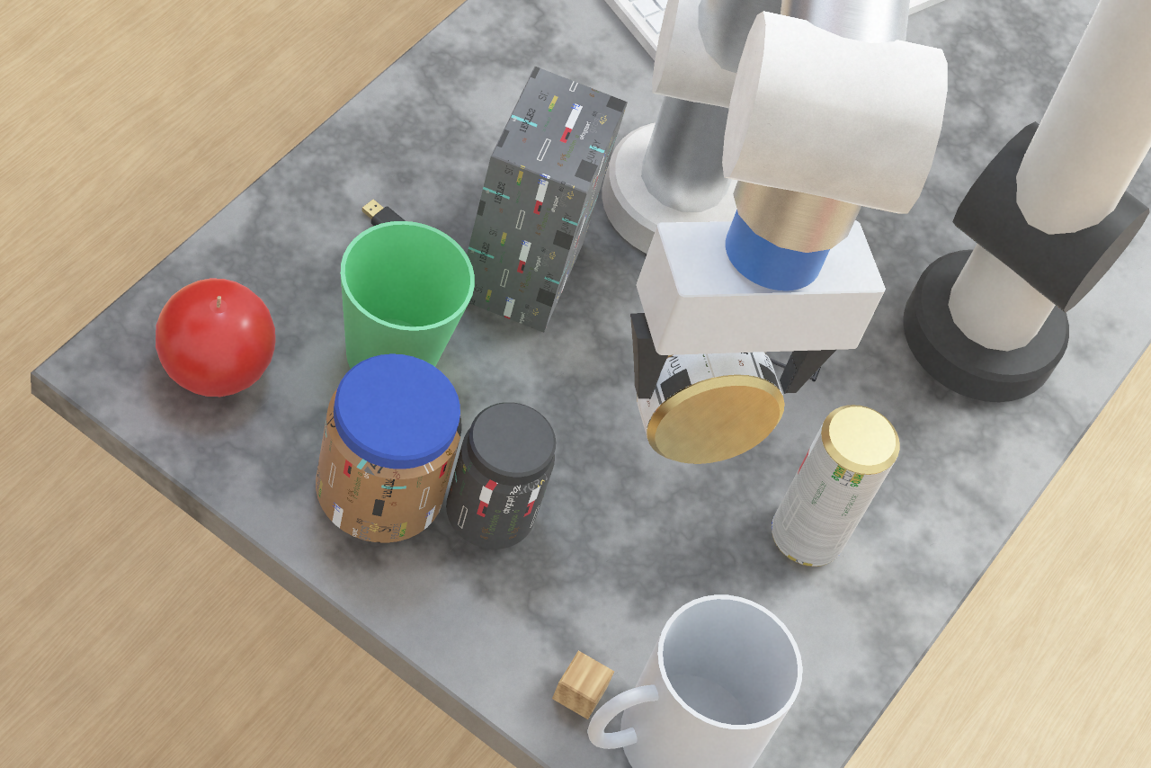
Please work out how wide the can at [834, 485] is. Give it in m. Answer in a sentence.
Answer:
From the image, the width of the can at [834, 485] is estimated at 0.05 m.
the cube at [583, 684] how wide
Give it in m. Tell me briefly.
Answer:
The cube at [583, 684] is approximately 0.03 m in width.
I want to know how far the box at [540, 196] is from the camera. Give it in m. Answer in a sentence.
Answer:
The camera sees the box at [540, 196] at a depth of 1.46 m.
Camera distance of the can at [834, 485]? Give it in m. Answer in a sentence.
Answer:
From the lens, the can at [834, 485] is about 1.42 m away.
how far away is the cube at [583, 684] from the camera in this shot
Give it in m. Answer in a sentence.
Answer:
The picture puts the cube at [583, 684] at a depth of 1.40 m.
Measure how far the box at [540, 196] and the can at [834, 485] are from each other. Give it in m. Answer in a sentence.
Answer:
The can at [834, 485] lies at a distance from the box at [540, 196] of about 0.28 m.
